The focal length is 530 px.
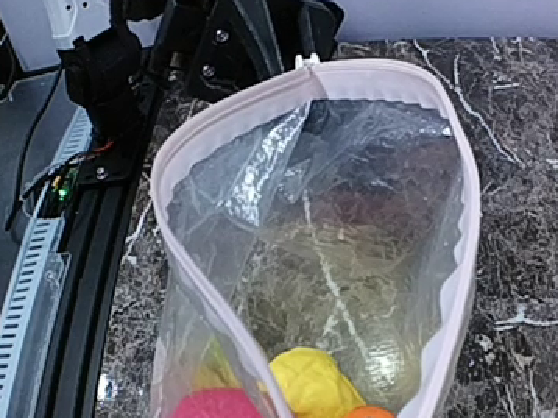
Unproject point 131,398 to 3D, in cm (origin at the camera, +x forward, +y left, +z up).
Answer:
(41.3, 12.5, -15.4)

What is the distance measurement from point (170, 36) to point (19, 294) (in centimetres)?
35.2

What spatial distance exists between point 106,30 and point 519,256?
0.48 metres

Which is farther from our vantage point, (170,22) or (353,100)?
(170,22)

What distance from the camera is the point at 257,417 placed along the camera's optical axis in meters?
0.22

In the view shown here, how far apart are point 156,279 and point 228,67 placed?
0.904ft

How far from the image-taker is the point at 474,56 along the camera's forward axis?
2.268ft

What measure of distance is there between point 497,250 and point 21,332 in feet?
1.52

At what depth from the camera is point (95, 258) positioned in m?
0.52

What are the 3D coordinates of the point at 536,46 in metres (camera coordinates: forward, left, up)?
(0.703, -0.374, 0.250)

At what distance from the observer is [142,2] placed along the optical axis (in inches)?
14.11

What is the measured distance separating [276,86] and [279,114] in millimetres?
11

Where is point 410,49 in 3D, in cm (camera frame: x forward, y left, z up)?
(71.7, -18.1, 22.8)

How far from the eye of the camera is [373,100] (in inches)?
7.48

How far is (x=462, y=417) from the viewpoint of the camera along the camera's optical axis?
366 millimetres

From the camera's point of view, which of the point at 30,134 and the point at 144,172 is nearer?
the point at 144,172

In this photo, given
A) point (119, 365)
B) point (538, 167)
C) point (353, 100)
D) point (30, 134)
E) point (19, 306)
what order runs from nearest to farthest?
1. point (353, 100)
2. point (119, 365)
3. point (19, 306)
4. point (538, 167)
5. point (30, 134)

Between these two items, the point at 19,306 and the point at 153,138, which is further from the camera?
the point at 153,138

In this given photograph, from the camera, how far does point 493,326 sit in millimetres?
414

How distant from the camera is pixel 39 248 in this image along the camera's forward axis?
1.776ft

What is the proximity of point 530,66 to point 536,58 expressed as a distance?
0.086 feet

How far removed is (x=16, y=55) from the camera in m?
0.80

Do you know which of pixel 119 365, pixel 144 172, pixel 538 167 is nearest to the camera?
pixel 119 365
